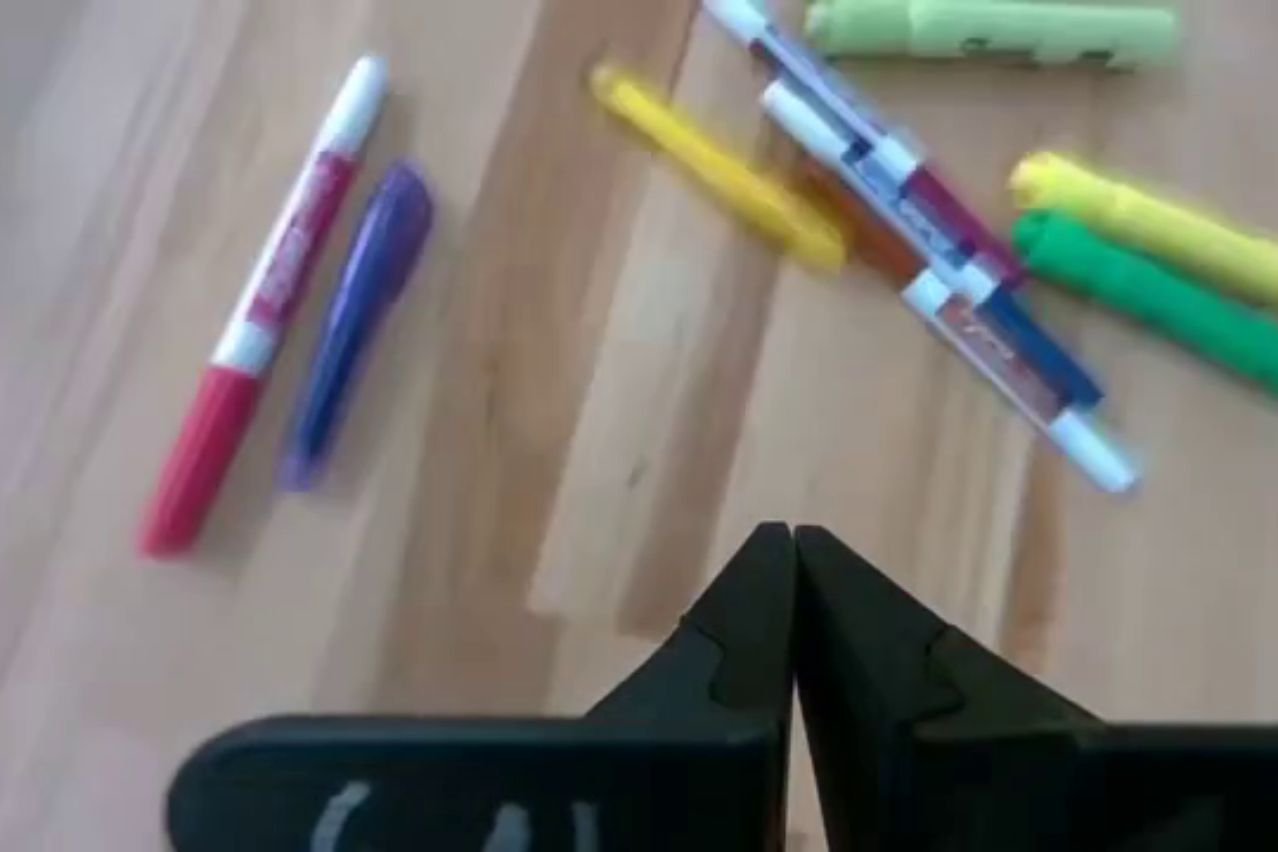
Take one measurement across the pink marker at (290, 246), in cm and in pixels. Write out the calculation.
Actual size: about 13.6 cm
Edge pixels: (160, 554), (371, 57)
Size in pixels = sqrt((371 - 160)^2 + (554 - 57)^2) = 540 px
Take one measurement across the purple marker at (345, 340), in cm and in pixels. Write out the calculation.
Actual size: about 8.7 cm
Edge pixels: (283, 486), (417, 175)
Size in pixels = sqrt((417 - 283)^2 + (486 - 175)^2) = 339 px
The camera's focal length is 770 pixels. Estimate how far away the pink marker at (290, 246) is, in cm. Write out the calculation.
Distance = focal length * actual size / size in pixels = 770 * 13.6 / 540 = 19.4 cm
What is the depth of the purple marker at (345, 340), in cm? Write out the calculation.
Distance = focal length * actual size / size in pixels = 770 * 8.7 / 339 = 19.8 cm
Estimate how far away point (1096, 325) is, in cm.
24.4
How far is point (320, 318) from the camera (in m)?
0.196
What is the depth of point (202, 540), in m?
0.185
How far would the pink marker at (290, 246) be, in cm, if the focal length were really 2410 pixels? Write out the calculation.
Distance = focal length * actual size / size in pixels = 2410 * 13.6 / 540 = 60.7 cm
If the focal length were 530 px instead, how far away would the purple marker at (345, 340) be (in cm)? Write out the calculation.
Distance = focal length * actual size / size in pixels = 530 * 8.7 / 339 = 13.6 cm
